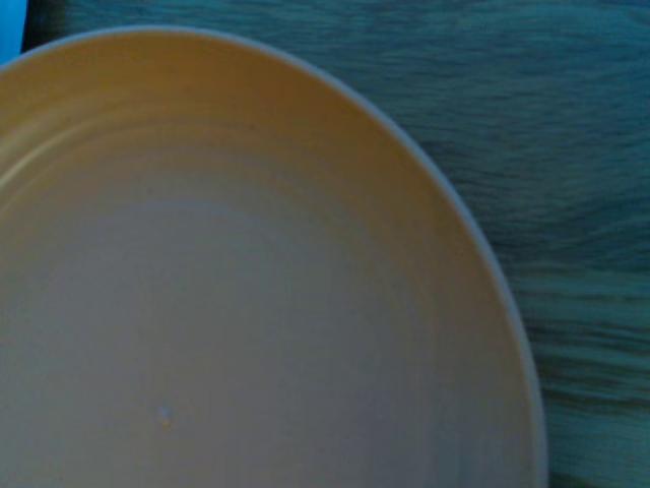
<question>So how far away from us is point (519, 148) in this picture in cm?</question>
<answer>13.4 centimeters</answer>
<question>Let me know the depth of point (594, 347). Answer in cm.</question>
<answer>12.9 centimeters</answer>
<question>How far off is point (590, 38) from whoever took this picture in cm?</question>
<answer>12.9 centimeters</answer>
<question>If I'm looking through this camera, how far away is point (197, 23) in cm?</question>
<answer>16.1 centimeters</answer>
